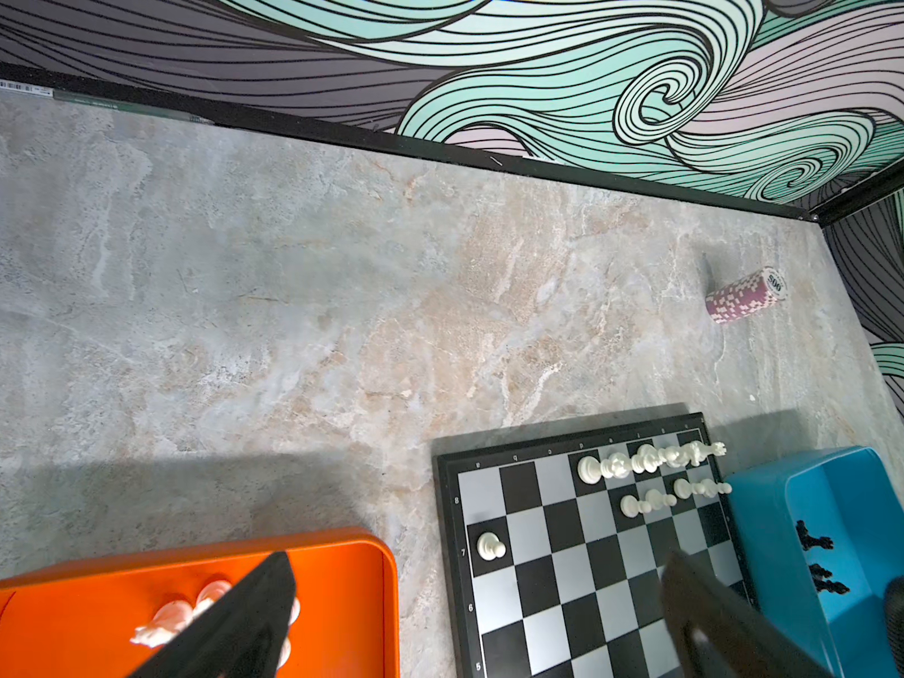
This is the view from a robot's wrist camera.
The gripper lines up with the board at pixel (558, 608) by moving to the right.
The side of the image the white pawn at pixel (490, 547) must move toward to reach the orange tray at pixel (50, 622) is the left.
